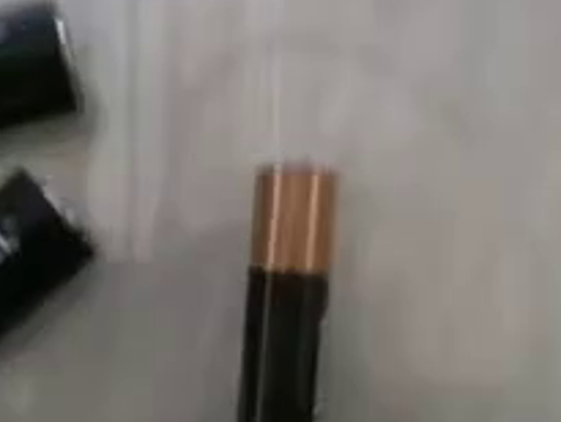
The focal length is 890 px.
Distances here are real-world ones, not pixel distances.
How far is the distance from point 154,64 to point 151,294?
0.029 meters

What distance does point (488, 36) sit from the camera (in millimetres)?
119

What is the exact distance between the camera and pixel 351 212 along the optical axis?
11.5 cm

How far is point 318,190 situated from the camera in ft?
0.362

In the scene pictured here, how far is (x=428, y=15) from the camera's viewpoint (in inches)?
4.66

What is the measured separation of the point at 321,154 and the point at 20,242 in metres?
0.039

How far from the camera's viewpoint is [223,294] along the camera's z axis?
112mm

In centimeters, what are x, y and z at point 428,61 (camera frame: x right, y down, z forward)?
(1.9, -1.9, 11.8)

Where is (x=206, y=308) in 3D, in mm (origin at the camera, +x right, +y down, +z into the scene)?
(-9, 12, 112)

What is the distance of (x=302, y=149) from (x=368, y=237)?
0.046 feet

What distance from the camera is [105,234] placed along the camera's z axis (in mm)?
113

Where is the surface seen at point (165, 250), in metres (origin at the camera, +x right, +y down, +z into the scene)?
(-0.015, 0.005, 0.113)

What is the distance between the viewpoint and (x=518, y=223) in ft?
0.380

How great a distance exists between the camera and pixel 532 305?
11.5 cm

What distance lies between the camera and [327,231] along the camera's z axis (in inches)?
4.35

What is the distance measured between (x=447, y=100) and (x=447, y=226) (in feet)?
0.053
